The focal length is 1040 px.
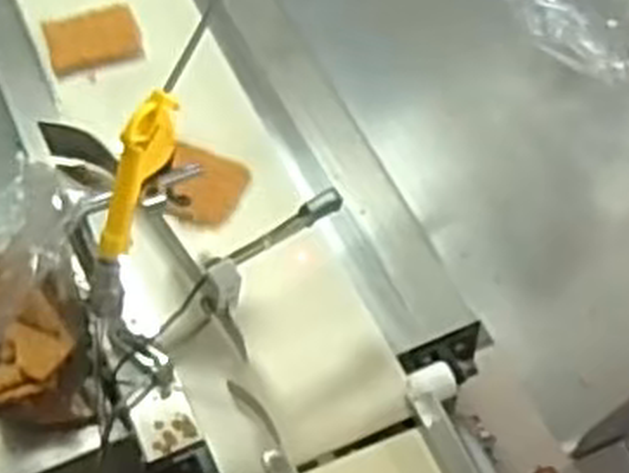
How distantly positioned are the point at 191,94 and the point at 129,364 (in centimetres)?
27.6

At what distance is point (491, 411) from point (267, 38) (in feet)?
1.443

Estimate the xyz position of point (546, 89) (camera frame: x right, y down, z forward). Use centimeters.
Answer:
(22.6, -14.3, 100.7)

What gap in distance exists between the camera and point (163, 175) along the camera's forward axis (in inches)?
31.70

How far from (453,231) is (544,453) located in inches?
8.61

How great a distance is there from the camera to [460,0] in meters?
1.077

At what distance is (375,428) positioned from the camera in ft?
2.586

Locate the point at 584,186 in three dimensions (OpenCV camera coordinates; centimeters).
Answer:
(26.4, -4.9, 100.4)

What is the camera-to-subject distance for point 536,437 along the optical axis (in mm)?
792

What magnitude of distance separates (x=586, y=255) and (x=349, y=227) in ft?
0.859

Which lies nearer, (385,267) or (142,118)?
(142,118)

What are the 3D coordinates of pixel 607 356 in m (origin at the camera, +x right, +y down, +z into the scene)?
(0.240, 0.098, 0.835)

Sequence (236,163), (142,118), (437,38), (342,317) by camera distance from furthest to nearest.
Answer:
(437,38), (236,163), (342,317), (142,118)

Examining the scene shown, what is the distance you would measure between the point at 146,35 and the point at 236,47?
9.3 cm

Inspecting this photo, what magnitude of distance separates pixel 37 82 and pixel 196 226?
244 millimetres

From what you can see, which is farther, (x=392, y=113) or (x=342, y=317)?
(x=392, y=113)

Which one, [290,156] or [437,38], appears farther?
[437,38]

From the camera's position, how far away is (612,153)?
99.1 centimetres

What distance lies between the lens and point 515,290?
34.88 inches

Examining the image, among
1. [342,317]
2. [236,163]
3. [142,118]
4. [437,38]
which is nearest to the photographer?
[142,118]

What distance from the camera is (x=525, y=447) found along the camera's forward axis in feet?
2.581

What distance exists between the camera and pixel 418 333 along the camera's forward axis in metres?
0.834

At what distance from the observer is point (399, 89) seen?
3.293 feet
